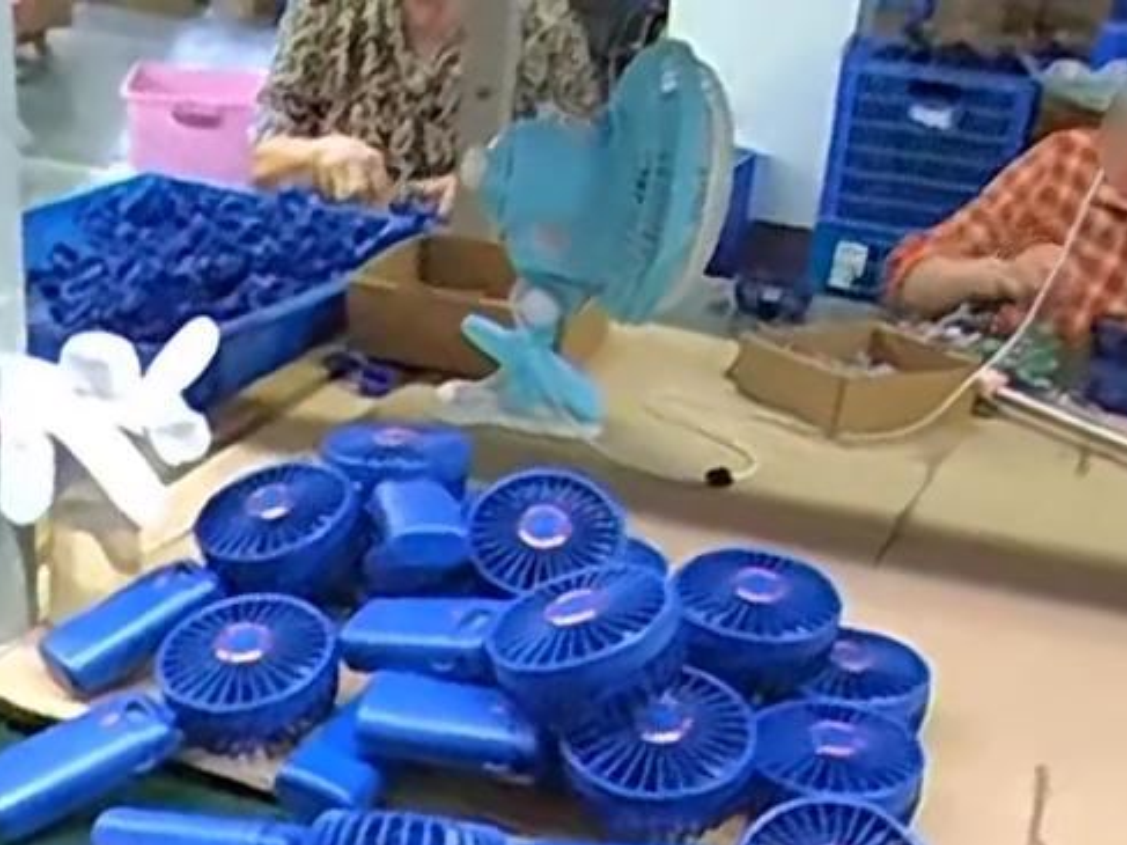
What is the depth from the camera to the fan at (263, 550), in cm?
85.5
